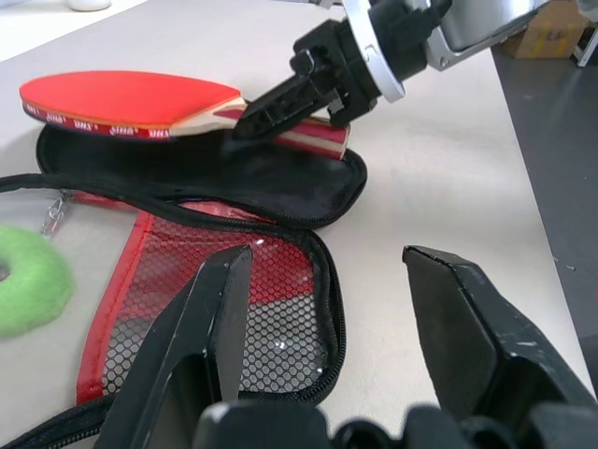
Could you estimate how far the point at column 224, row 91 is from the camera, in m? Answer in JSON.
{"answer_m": 0.282}
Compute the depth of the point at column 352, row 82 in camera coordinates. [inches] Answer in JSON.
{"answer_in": 8.8}
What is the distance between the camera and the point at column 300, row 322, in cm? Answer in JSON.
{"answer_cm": 18.4}
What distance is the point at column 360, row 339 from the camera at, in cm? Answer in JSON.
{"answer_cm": 18.5}
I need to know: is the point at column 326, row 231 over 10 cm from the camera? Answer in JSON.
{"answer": true}
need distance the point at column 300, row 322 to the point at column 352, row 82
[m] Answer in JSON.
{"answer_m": 0.143}
